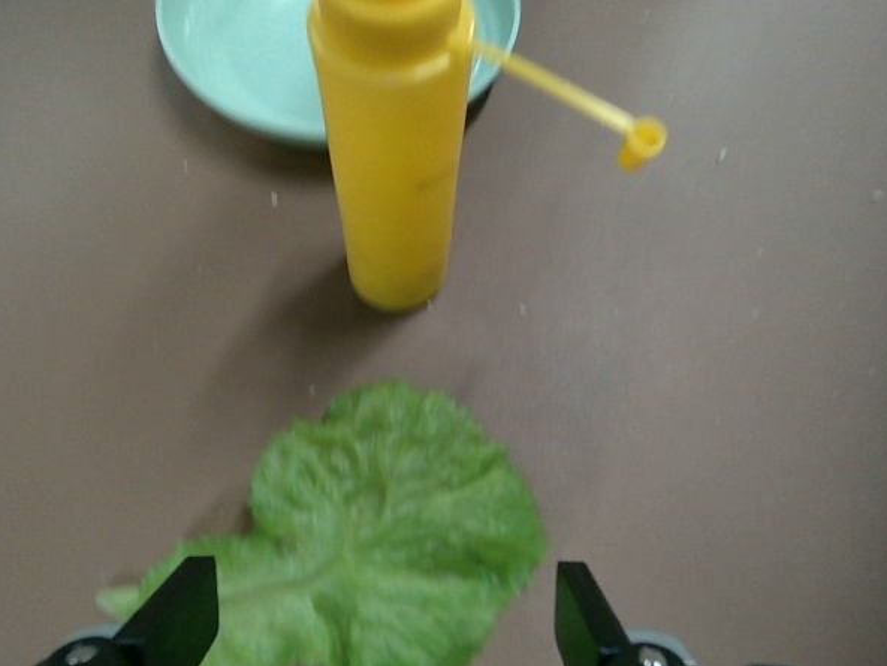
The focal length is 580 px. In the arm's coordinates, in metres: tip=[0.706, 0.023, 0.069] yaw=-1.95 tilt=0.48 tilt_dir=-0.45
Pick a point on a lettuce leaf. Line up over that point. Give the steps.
Lettuce leaf: at (383, 541)
Going straight down, the gripper lands at: (396, 575)
Gap right in the picture ≈ -0.005 m
Gap up in the picture ≈ 0.013 m
Picture right, in the arm's axes = (cos(yaw), sin(yaw)) = (cos(-1.95), sin(-1.95)) = (-0.370, -0.929)
Picture up, in the arm's axes = (-sin(yaw), cos(yaw)) = (0.929, -0.370)
Move = gap right × picture right + gap up × picture up = -0.005 × (-0.370, -0.929) + 0.013 × (0.929, -0.370) = (0.014, 0.000) m
New position = tip + move = (0.706, 0.023) + (0.014, 0.000) = (0.720, 0.023) m
Length of the move = √(0.014² + 0.000²) = 0.014 m
Already lined up (within 0.02 m)? 0.014 < 0.02, so yes
